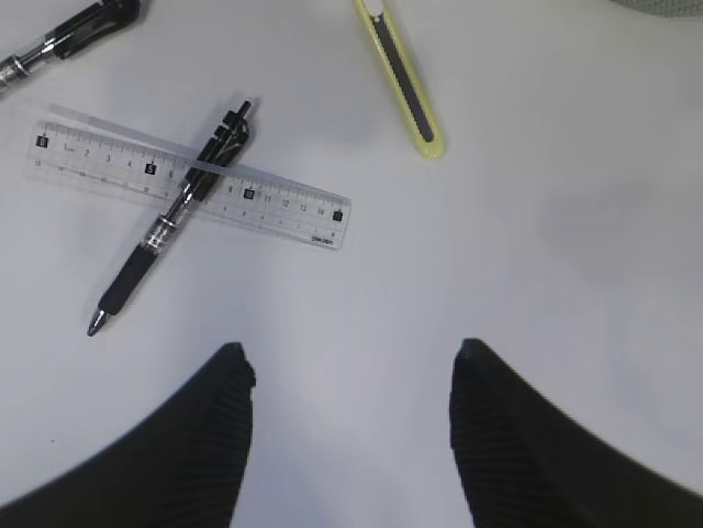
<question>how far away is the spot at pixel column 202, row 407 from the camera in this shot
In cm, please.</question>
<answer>~8.7 cm.</answer>
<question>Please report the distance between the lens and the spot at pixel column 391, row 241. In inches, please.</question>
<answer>~12.0 in.</answer>
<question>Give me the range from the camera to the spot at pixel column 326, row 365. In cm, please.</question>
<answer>~30.6 cm.</answer>
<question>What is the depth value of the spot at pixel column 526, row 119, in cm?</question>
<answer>~30.6 cm.</answer>
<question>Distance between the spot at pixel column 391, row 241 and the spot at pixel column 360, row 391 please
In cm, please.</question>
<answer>~8.8 cm.</answer>
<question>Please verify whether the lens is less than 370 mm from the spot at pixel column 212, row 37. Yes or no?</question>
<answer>Yes.</answer>
